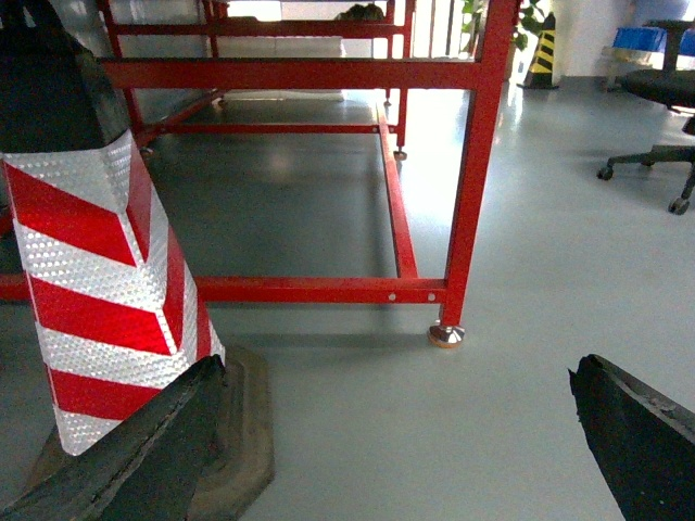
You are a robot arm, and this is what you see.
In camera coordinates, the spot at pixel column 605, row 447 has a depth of 3 inches.
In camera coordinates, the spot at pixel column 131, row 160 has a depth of 20 inches.
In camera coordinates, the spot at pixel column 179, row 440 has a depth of 3 inches.
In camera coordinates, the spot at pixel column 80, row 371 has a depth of 22 inches.
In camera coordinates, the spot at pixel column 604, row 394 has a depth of 3 inches.
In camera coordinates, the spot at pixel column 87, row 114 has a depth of 17 inches.
